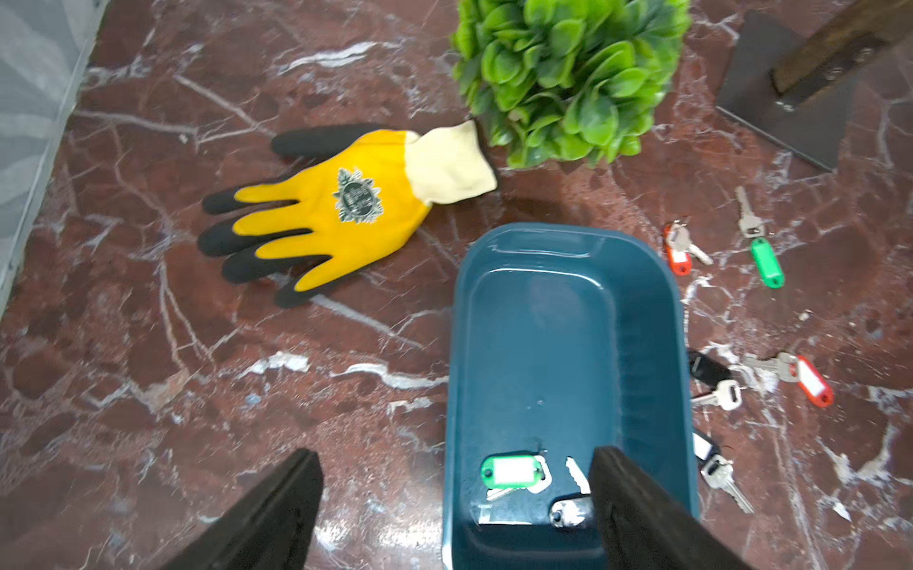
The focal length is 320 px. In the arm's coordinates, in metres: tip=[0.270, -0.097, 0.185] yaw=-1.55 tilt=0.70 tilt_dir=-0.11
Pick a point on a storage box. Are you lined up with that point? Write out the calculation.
Storage box: at (543, 346)
Where the gripper would land if lowered straight down: (431, 398)
Error right in the picture ≈ 0.097 m
Error up in the picture ≈ 0.040 m
Picture right, in the arm's axes = (cos(yaw), sin(yaw)) = (cos(-1.55), sin(-1.55)) = (0.021, -1.000)
Picture up, in the arm's axes = (-sin(yaw), cos(yaw)) = (1.000, 0.021)
Move = error right · picture right + error up · picture up = 0.097 · (0.021, -1.000) + 0.040 · (1.000, 0.021) = (0.042, -0.096) m
New position = tip + move = (0.270, -0.097) + (0.042, -0.096) = (0.312, -0.193) m
Length of the move = √(0.042² + (-0.096)²) = 0.105 m
Lined up (within 0.02 m)? 0.105 ≥ 0.02, so no
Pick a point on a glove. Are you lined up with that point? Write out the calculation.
Glove: at (321, 222)
Where the gripper would land if lowered straight down: (431, 398)
Error right in the picture ≈ -0.092 m
Error up in the picture ≈ 0.131 m
Picture right, in the arm's axes = (cos(yaw), sin(yaw)) = (cos(-1.55), sin(-1.55)) = (0.021, -1.000)
Picture up, in the arm's axes = (-sin(yaw), cos(yaw)) = (1.000, 0.021)
Move = error right · picture right + error up · picture up = -0.092 · (0.021, -1.000) + 0.131 · (1.000, 0.021) = (0.129, 0.095) m
New position = tip + move = (0.270, -0.097) + (0.129, 0.095) = (0.399, -0.002) m
Length of the move = √(0.129² + 0.095²) = 0.160 m
Lined up (within 0.02 m)? 0.160 ≥ 0.02, so no
